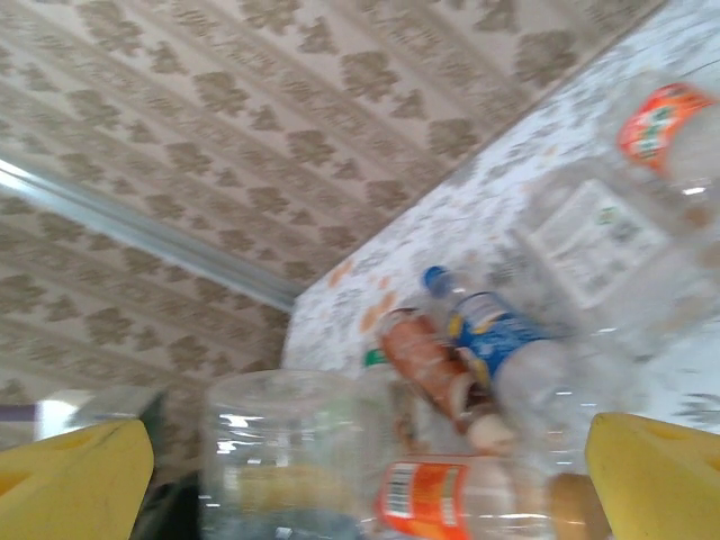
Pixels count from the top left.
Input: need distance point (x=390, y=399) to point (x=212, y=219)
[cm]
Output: 51.7
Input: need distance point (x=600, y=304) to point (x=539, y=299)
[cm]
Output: 10.8
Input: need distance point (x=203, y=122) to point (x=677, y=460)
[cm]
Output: 64.3
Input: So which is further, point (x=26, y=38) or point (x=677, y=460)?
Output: point (x=26, y=38)
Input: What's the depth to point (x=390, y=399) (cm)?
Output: 41.1
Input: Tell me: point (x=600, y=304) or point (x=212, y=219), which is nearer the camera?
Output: point (x=600, y=304)
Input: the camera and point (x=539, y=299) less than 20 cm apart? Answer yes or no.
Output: No
